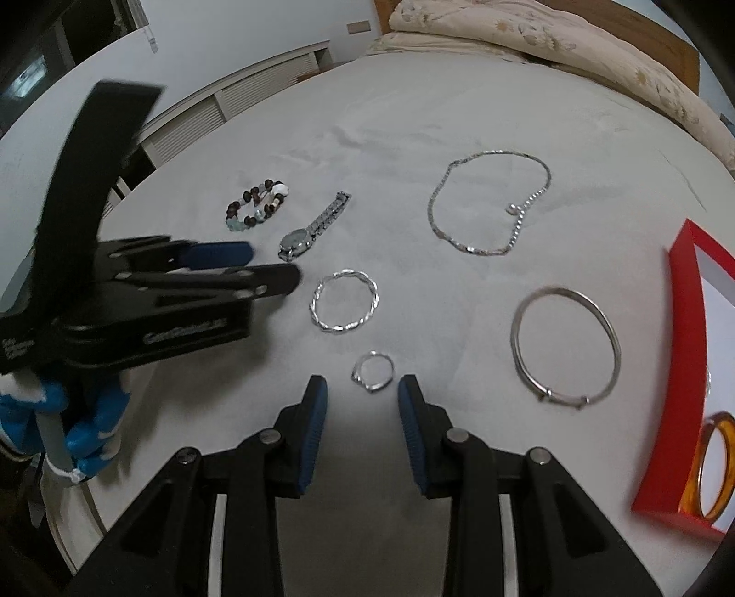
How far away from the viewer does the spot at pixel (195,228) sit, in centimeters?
25.1 centimeters.
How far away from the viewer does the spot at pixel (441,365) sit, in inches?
4.9 inches.
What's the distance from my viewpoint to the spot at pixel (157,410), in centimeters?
14.1 centimeters.
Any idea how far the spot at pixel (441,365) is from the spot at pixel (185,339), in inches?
4.3 inches.
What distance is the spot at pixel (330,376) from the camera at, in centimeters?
13.4 centimeters.
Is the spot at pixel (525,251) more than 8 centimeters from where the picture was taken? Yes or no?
Yes.
